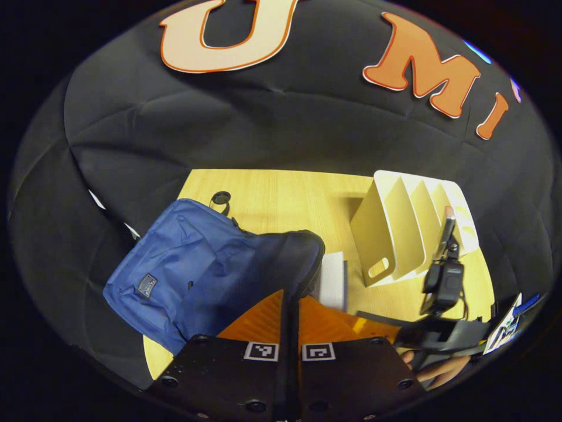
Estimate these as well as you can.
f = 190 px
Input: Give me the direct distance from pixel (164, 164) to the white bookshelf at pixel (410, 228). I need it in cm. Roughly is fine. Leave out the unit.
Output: 74
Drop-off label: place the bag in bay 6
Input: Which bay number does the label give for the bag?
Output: Bay 6
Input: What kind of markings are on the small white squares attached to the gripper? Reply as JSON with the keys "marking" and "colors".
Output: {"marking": "square fiducial-style tag patterns", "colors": ["black", "white"]}
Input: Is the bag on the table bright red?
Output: No, the bag is blue.
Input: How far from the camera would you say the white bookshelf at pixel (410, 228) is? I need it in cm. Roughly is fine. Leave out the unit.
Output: 35
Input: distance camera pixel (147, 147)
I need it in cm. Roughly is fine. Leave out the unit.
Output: 44
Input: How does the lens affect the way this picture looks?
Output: It is a wide fisheye view with curved distortion and dark corners.
